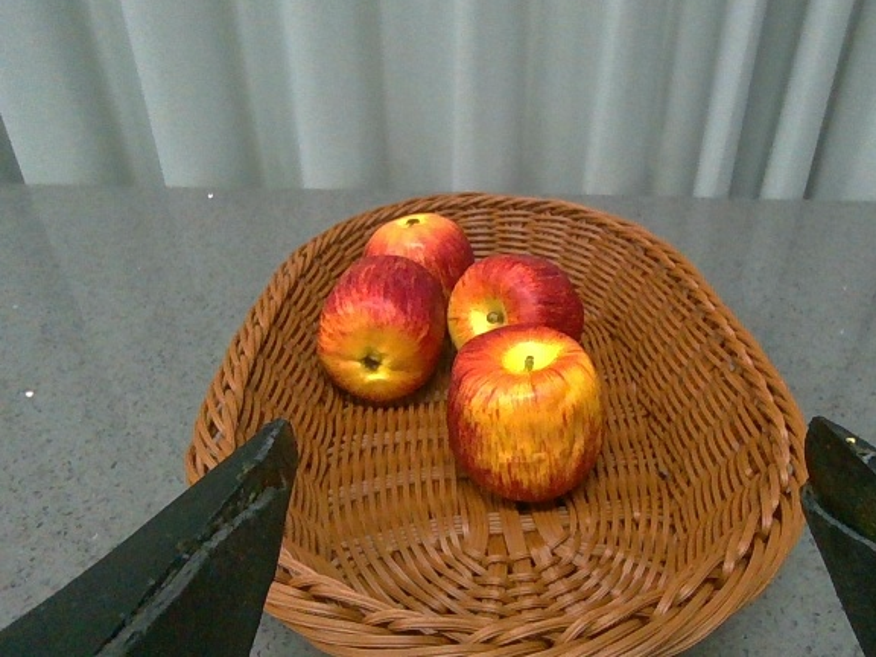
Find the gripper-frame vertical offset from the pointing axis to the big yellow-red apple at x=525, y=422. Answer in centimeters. 9.1 cm down
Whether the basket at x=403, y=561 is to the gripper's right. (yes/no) no
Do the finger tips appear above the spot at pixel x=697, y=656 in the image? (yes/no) yes
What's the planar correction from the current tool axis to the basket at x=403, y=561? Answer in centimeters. 4.1 cm left, 13.8 cm down
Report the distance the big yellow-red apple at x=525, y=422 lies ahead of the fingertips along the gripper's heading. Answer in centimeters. 10.5 cm
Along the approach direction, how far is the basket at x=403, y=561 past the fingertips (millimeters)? 77 mm
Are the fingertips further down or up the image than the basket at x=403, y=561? up
